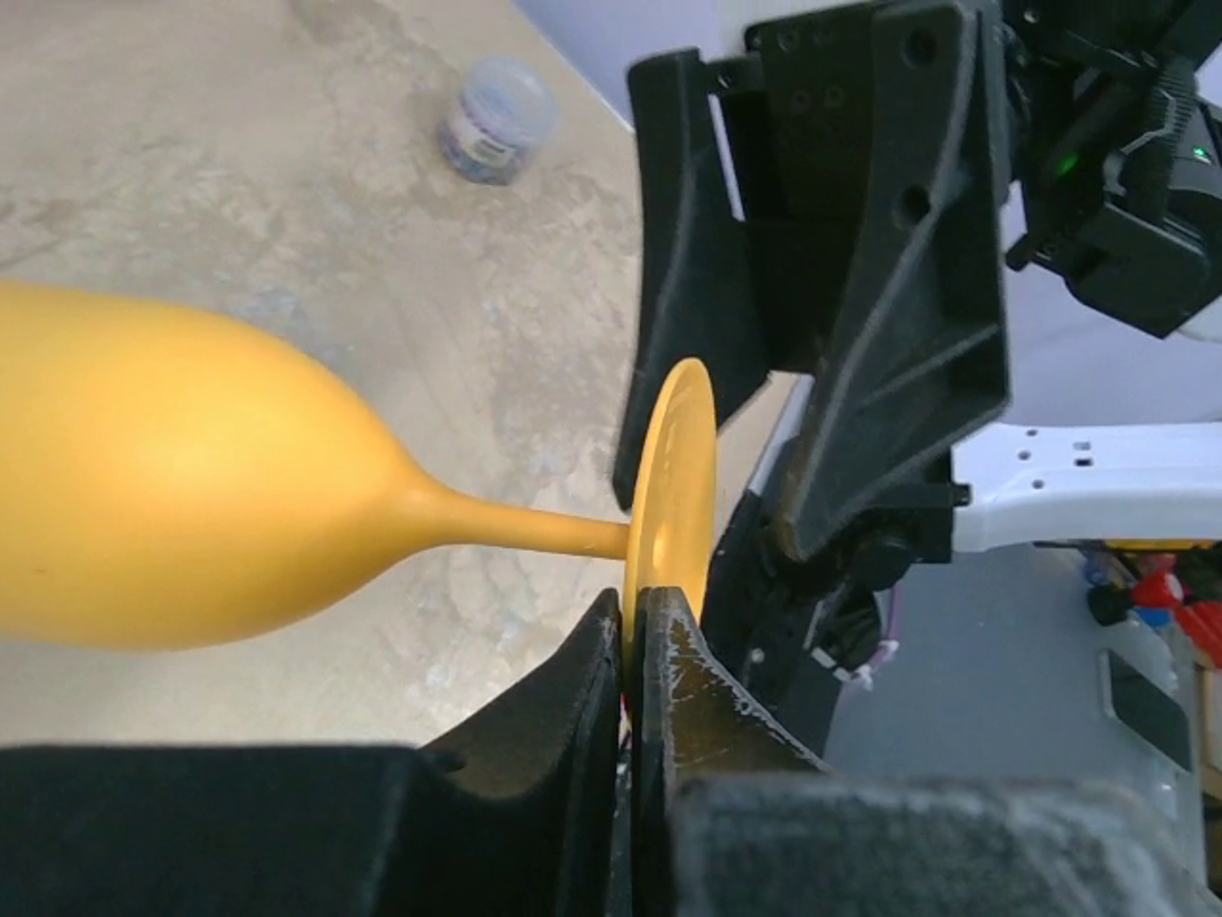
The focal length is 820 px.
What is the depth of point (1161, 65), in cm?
23.9
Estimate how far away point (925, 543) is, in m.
0.46
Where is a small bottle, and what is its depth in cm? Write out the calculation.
Pixel: (501, 119)
Edge pixels: (456, 170), (533, 73)
Size in the image = sqrt((533 - 456)**2 + (170 - 73)**2) = 124 px
True size ~ 7.8 cm
Distance from the camera = focal length * true size / size in the image = 820 * 7.8 / 124 = 51.6 cm
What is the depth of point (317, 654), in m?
0.36
